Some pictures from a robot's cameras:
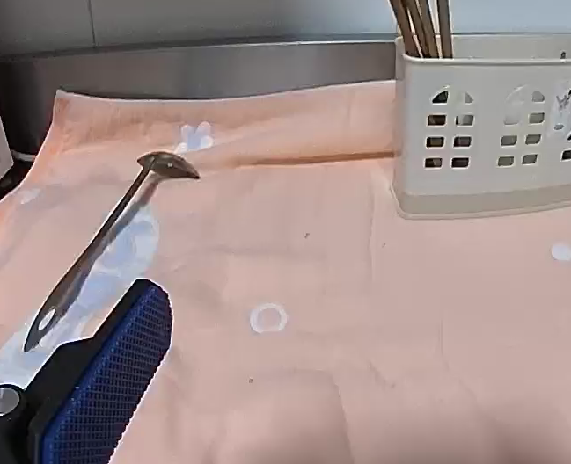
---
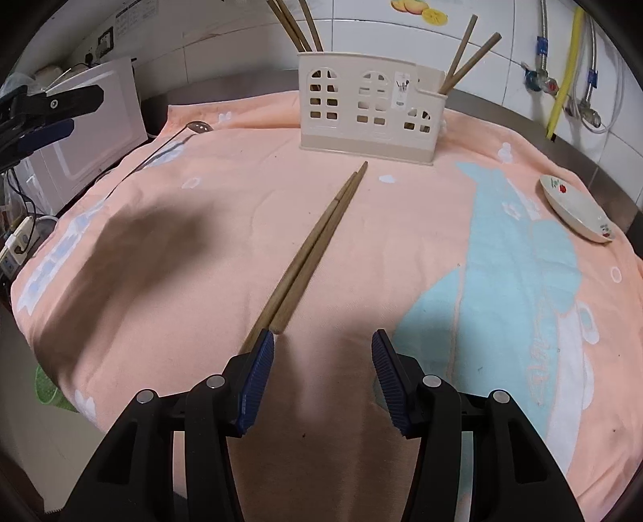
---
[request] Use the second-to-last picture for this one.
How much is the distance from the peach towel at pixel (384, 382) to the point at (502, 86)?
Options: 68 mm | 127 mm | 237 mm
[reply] 237 mm
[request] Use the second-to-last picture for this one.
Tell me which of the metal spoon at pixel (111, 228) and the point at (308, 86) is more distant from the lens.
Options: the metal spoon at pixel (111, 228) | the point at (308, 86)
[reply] the point at (308, 86)
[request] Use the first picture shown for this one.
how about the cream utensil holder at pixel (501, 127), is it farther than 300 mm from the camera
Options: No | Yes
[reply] Yes
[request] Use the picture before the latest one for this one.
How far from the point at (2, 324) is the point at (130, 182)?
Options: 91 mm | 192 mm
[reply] 192 mm
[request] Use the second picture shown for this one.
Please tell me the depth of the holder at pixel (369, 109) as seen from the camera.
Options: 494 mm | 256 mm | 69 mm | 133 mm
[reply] 256 mm
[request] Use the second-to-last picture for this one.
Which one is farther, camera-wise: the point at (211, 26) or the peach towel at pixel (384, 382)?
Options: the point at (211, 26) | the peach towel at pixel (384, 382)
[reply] the point at (211, 26)
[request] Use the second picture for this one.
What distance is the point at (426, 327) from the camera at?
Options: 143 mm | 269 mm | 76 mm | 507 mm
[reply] 143 mm
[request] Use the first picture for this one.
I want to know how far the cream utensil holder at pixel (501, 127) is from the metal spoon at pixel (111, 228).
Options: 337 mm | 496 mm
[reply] 337 mm
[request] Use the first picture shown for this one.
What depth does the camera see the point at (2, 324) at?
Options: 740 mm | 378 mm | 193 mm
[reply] 378 mm
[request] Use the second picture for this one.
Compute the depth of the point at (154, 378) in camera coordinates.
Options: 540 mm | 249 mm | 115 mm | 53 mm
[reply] 115 mm
